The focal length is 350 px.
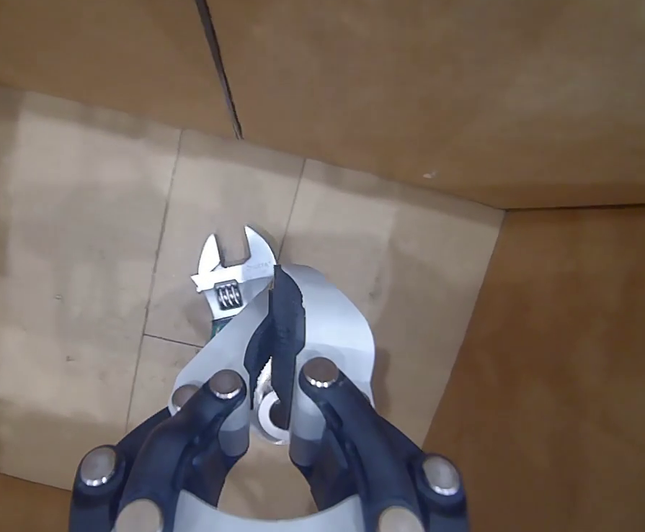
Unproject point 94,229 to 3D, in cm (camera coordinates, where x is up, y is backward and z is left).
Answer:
(1.9, -16.7, 11.9)

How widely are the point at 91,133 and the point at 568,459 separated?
0.247 meters

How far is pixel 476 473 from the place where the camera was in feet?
0.530

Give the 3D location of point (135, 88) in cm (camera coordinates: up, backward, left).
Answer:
(6.9, -12.9, 7.3)

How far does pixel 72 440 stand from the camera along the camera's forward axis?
6.89 inches

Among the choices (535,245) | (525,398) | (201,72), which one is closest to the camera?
(201,72)

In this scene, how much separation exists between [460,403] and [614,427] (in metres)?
0.079

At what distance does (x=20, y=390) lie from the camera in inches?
6.62

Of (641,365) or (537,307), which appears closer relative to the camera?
(641,365)

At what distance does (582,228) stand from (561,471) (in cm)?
9.4

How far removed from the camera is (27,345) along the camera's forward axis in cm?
16.7

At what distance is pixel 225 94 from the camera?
12.0cm

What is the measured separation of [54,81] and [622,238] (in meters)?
0.231

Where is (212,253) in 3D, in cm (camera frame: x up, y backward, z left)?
(0.6, -17.2, 5.7)

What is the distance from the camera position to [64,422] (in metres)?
0.174

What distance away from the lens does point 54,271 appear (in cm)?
16.5

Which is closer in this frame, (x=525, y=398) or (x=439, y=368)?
(x=525, y=398)

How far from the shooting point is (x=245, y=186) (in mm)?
176

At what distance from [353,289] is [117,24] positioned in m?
0.146

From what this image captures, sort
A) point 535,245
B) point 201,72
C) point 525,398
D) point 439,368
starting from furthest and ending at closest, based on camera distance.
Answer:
point 439,368 → point 535,245 → point 525,398 → point 201,72

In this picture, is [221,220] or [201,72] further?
[221,220]

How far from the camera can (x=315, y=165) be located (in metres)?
0.179

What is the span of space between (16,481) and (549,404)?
28.6cm
